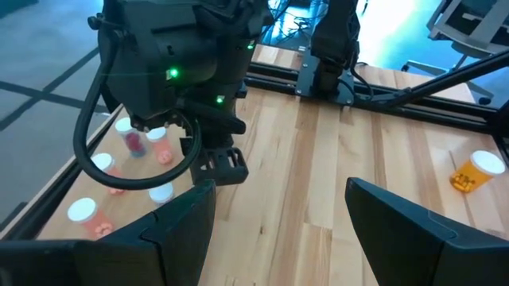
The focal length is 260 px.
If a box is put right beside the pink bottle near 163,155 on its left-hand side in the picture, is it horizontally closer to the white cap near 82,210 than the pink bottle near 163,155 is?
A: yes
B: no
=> A: yes
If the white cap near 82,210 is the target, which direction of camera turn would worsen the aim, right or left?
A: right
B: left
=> A: right
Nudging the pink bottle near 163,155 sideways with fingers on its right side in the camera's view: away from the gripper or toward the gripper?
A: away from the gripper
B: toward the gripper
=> A: away from the gripper
